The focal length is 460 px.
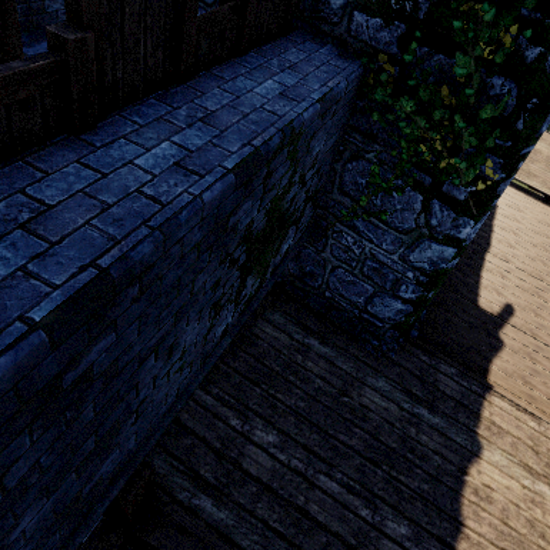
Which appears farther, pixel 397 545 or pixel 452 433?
pixel 452 433

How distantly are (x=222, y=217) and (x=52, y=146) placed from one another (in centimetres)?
108

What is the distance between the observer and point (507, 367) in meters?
7.73

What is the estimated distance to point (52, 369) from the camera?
88.3 inches

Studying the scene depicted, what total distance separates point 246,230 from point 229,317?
4.28ft

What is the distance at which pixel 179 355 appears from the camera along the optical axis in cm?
393

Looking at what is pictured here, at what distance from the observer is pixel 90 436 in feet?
10.1

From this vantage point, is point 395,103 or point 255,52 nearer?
point 255,52

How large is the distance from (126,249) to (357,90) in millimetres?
3830

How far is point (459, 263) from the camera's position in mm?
9413

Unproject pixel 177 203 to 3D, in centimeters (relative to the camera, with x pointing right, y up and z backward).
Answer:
(-55, 42, -270)

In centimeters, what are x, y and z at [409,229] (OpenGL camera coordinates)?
(183, 63, -599)

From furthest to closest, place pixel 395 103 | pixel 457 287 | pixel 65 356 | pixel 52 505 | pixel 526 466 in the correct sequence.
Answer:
pixel 457 287
pixel 526 466
pixel 395 103
pixel 52 505
pixel 65 356

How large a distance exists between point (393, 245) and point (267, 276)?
6.22 feet

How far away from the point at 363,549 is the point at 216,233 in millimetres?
4253

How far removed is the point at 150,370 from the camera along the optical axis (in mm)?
3482

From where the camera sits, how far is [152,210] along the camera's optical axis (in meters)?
2.62

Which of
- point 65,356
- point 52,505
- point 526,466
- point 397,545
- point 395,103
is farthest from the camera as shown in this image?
point 526,466

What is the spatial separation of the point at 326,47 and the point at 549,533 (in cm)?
674

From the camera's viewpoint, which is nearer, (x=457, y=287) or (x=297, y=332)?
(x=297, y=332)

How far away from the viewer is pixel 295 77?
4.25 meters

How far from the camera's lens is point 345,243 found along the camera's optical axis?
673cm

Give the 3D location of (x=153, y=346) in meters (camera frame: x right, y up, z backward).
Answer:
(-0.80, -0.47, -3.28)
